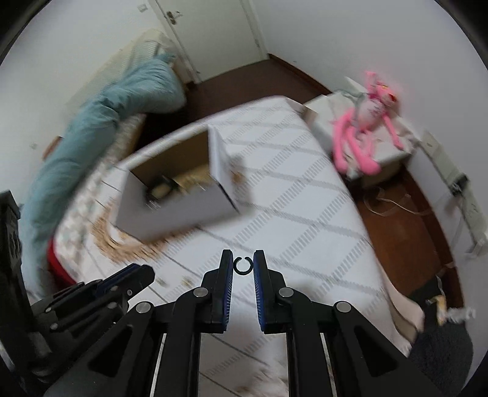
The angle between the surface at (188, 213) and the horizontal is 89°.
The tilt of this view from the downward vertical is 37°.
